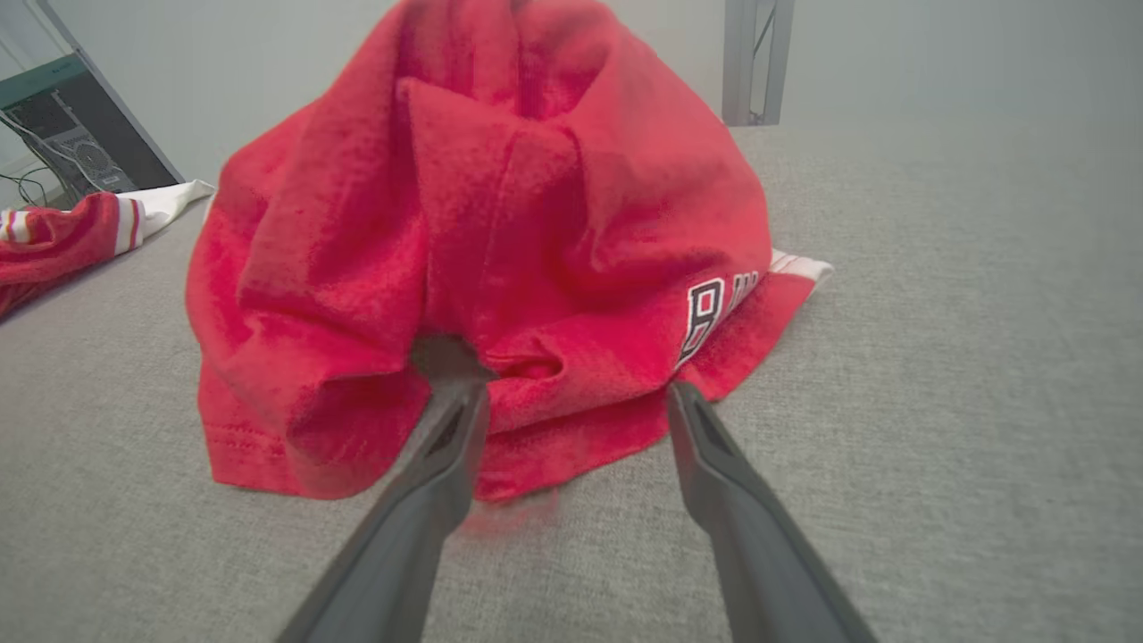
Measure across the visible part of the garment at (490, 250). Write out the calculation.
Actual size ≈ 19.3 cm
Edge pixels: (194, 250), (772, 250)
Size in the image = 772 − 194 = 578 px
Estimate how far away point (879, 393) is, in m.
0.122
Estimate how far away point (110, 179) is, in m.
1.038
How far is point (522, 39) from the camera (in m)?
0.106
